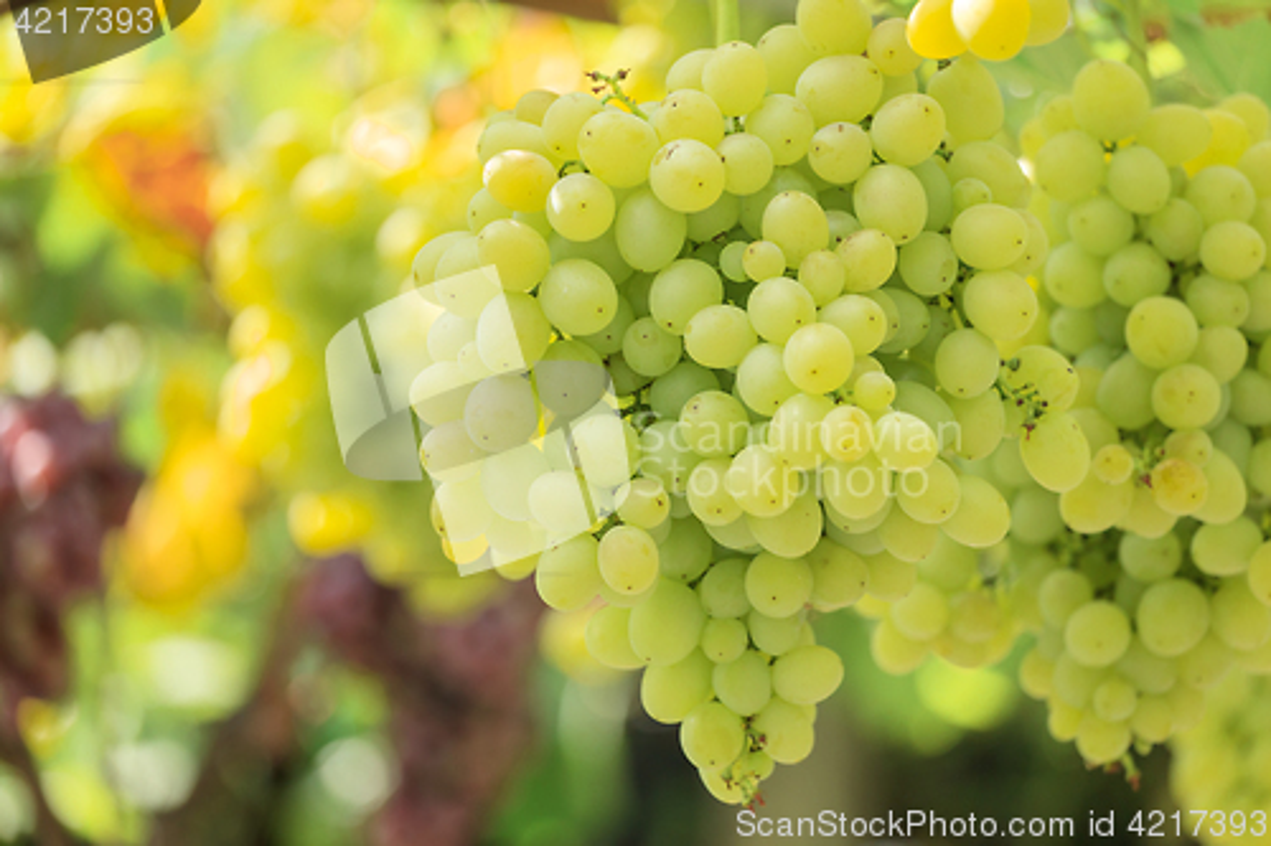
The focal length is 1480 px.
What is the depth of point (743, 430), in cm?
33.2
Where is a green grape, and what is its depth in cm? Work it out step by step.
Pixel: (667, 623)
Endpoints: (649, 661), (685, 585)
Size in pixels = √((685 - 649)² + (661 - 585)²) = 84 px
Physical size ≈ 2.0 cm
Distance = focal length × physical size / size in pixels = 1480 × 2.0 / 84 = 35.2 cm
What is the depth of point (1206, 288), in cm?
40.3
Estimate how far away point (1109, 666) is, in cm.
44.9
